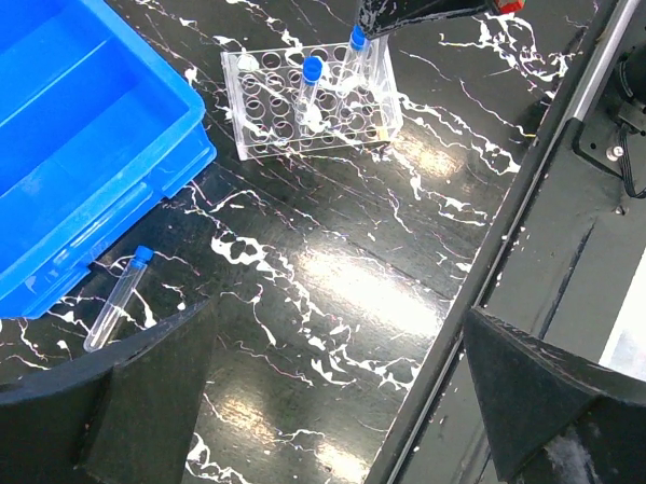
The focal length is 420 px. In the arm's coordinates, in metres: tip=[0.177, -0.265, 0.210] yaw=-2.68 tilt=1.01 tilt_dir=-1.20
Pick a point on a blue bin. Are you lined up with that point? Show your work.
Blue bin: at (104, 139)
Spot straight below the gripper: (306, 318)
Offset right in the image ≈ -0.164 m
Offset up in the image ≈ 0.136 m
Image right, in the arm's axes = (cos(yaw), sin(yaw)) = (cos(-2.68), sin(-2.68)) = (-0.895, -0.445)
Image up, in the arm's axes = (-sin(yaw), cos(yaw)) = (0.445, -0.895)
Move = offset right × image right + offset up × image up = -0.164 × (-0.895, -0.445) + 0.136 × (0.445, -0.895) = (0.207, -0.049) m
Goal = tip + move = (0.177, -0.265) + (0.207, -0.049) = (0.384, -0.314) m
Length of the move = √(0.207² + (-0.049)²) = 0.213 m
Lined up (within 0.02 m)? 0.213 ≥ 0.02, so no
